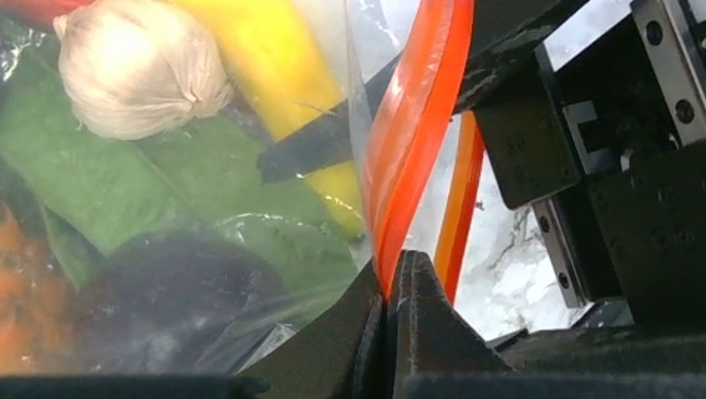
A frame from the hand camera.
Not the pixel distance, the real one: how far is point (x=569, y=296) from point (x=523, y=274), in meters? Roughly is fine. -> about 0.13 meters
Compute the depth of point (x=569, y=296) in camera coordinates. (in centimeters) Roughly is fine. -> about 21 centimeters
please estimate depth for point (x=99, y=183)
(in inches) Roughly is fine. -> about 9 inches
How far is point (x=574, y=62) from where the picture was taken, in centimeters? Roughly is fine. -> about 18 centimeters
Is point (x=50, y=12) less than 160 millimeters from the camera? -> no
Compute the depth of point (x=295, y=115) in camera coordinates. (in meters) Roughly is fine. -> about 0.23 meters
